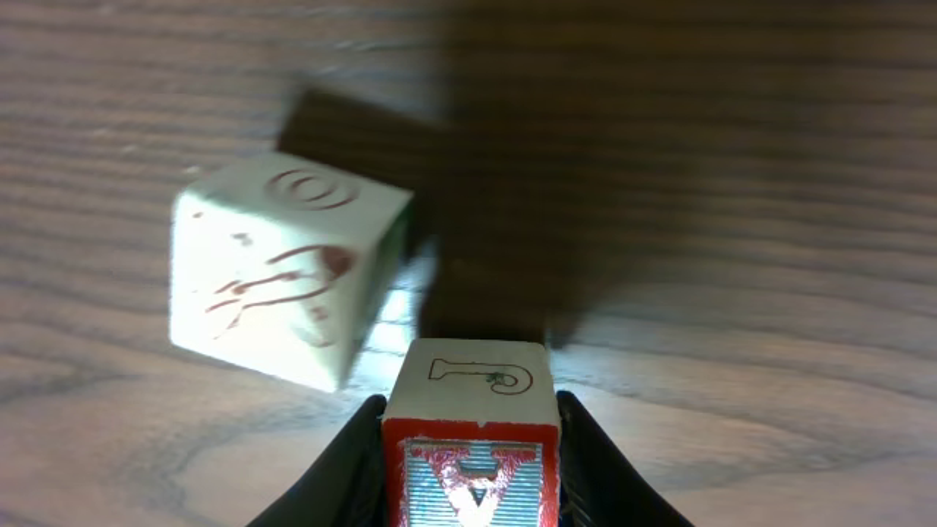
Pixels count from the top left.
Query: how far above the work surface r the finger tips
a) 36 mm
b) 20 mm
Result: b)
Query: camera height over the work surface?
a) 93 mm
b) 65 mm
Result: a)
